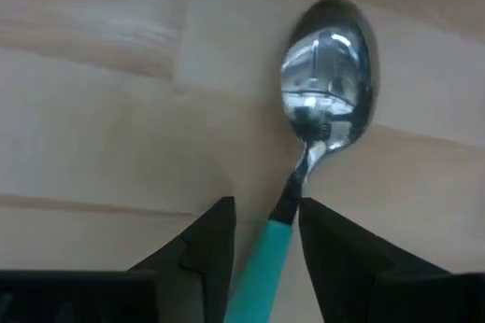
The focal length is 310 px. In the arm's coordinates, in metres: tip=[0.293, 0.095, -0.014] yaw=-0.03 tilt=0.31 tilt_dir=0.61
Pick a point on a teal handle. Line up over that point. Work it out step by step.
Teal handle: at (259, 266)
Where the gripper would land: (266, 209)
Error right in the image ≈ -0.007 m
Error up in the image ≈ -0.014 m
Image right, in the arm's axes = (cos(yaw), sin(yaw)) = (cos(-0.03), sin(-0.03)) = (1.000, -0.030)
Image up, in the arm's axes = (-sin(yaw), cos(yaw)) = (0.030, 1.000)
Move = error right × image right + error up × image up = -0.007 × (1.000, -0.030) + (-0.014) × (0.030, 1.000) = (-0.007, -0.014) m
Goal = tip + move = (0.293, 0.095) + (-0.007, -0.014) = (0.286, 0.081) m
Length of the move = √((-0.007)² + (-0.014)²) = 0.016 m
Lined up before moving (within 0.02 m)? 0.016 < 0.02, so yes
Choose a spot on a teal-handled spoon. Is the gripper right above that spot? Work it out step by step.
Teal-handled spoon: at (328, 71)
Where the gripper would land: (266, 209)
Error right in the image ≈ 0.014 m
Error up in the image ≈ 0.046 m
Image right, in the arm's axes = (cos(yaw), sin(yaw)) = (cos(-0.03), sin(-0.03)) = (1.000, -0.030)
Image up, in the arm's axes = (-sin(yaw), cos(yaw)) = (0.030, 1.000)
Move = error right × image right + error up × image up = 0.014 × (1.000, -0.030) + 0.046 × (0.030, 1.000) = (0.015, 0.046) m
Goal = tip + move = (0.293, 0.095) + (0.015, 0.046) = (0.308, 0.141) m
Length of the move = √(0.015² + 0.046²) = 0.048 m
Lined up (within 0.02 m)? 0.048 ≥ 0.02, so no
